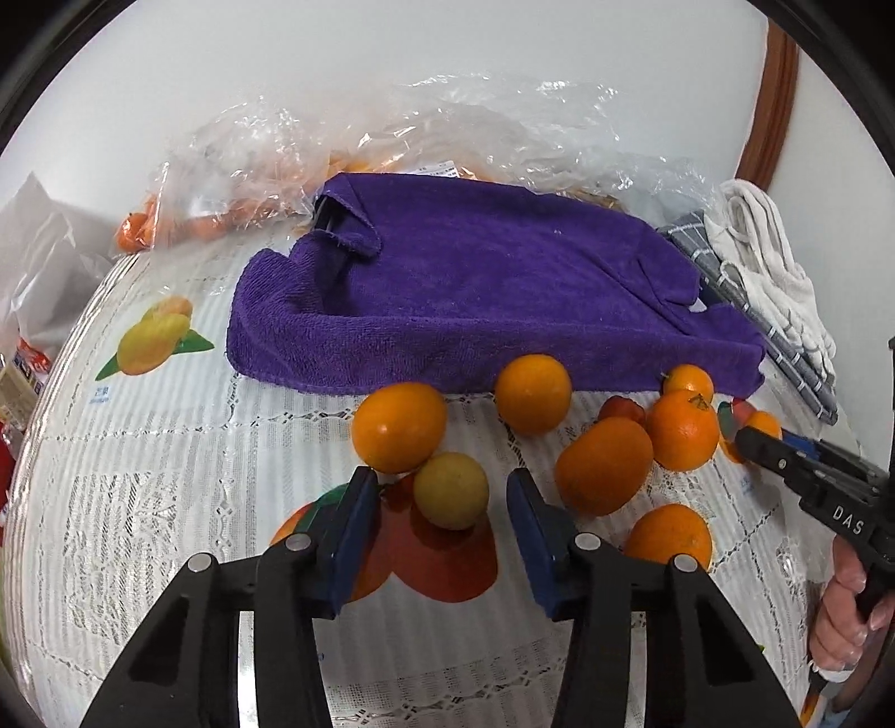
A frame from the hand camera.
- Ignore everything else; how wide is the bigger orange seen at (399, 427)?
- Just about 3.3 cm.
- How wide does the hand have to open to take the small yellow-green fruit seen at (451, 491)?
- Just about 2.5 cm.
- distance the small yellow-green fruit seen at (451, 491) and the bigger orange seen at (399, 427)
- Roughly 2.7 cm in a straight line.
